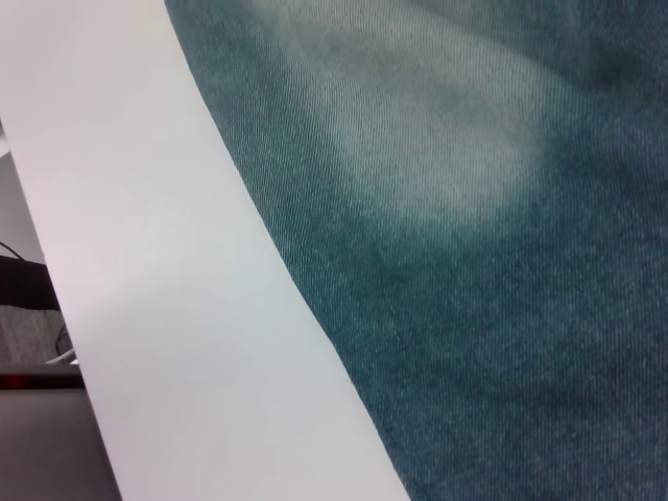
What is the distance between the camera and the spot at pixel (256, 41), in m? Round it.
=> approx. 0.26 metres
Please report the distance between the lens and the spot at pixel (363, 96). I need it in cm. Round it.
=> approx. 23 centimetres
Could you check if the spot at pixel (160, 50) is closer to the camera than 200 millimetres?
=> no
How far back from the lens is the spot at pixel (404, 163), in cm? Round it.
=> approx. 22 centimetres
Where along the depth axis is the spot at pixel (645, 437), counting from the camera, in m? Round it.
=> approx. 0.18 metres
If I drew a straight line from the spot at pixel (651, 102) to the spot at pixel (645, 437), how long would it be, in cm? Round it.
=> approx. 10 centimetres
